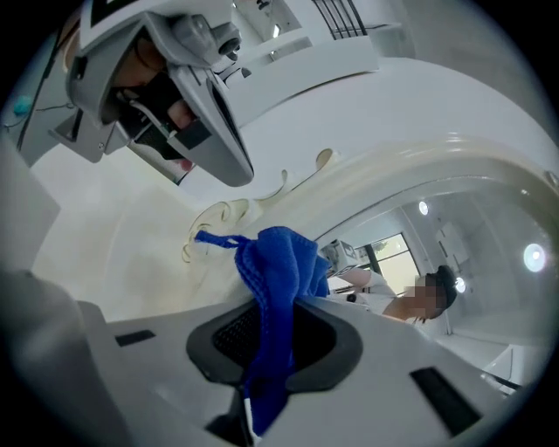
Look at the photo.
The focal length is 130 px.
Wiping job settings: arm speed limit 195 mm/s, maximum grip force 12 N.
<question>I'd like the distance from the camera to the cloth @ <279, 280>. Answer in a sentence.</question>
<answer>Along the camera's viewing axis, the cloth @ <279, 280> is 0.086 m out.</answer>
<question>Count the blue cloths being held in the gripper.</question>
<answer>One blue cloth.</answer>
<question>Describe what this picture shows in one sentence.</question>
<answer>A gripper holds a blue cloth in front of an oval mirror with a pale, ornate frame, while another hand-held gripper device is visible at the upper left.</answer>
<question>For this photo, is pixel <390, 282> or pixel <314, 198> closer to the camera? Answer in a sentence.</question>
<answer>In this photo, of pixel <390, 282> and pixel <314, 198>, the one closer to the camera is pixel <314, 198>.</answer>
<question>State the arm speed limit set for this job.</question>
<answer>The arm speed limit is 195 mm/s.</answer>
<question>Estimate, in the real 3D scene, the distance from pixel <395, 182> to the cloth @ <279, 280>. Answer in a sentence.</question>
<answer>The direct distance between pixel <395, 182> and the cloth @ <279, 280> works out to 0.133 m.</answer>
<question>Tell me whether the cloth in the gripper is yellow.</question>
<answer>No, the cloth is blue.</answer>
